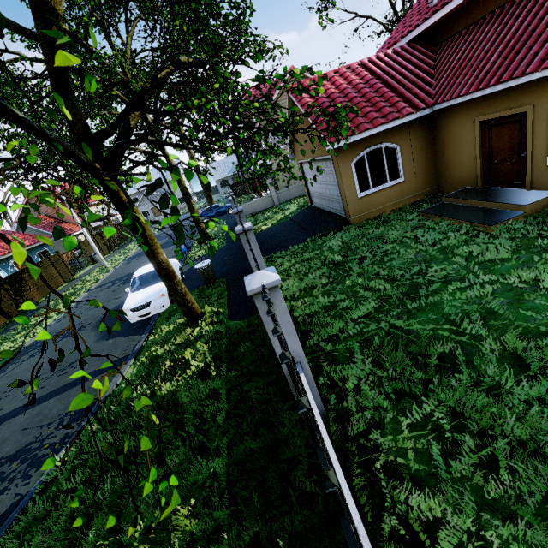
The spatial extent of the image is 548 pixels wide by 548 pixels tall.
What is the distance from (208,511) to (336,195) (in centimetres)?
1122

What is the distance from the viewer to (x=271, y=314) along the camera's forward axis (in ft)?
5.41

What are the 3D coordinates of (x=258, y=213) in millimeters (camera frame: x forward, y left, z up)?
(22469, 1299, 4950)

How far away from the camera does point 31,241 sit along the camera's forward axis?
27422mm

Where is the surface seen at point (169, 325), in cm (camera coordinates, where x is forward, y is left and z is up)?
(906, 347, -171)

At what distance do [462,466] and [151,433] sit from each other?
10.6 ft

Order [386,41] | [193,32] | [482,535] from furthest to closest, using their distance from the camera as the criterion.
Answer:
[386,41] > [193,32] > [482,535]

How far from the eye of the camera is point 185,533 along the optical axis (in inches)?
140

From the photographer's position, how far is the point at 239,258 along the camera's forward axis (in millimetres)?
13234

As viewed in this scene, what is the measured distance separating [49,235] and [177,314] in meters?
33.0

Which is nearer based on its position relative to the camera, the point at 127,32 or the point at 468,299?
the point at 468,299

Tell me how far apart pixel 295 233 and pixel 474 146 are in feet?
24.4

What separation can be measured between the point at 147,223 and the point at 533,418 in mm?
4655

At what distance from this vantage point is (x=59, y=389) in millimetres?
7914

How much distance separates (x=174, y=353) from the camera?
7305 mm

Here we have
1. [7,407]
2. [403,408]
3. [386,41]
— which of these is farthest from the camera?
[386,41]

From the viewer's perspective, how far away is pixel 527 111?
7168mm

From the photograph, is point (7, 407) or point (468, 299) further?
point (7, 407)

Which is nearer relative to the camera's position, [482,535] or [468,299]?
[482,535]

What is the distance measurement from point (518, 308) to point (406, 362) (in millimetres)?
2423

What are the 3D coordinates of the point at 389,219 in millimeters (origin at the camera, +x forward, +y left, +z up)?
(10523, -4423, 2088)

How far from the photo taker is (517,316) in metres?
4.67

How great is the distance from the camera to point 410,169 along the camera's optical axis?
429 inches
